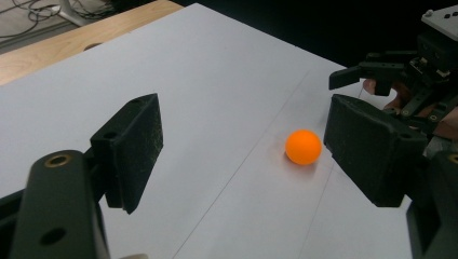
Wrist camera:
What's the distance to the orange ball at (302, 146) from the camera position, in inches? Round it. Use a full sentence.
The orange ball at (302, 146) is at a depth of 10 in.
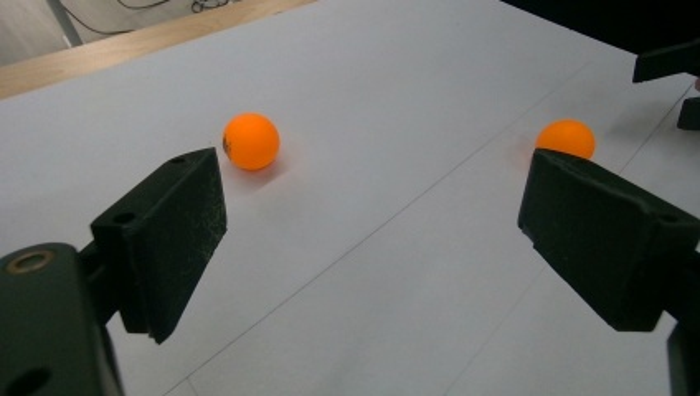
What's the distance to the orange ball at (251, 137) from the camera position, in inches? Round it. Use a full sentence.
The orange ball at (251, 137) is at a depth of 9 in.
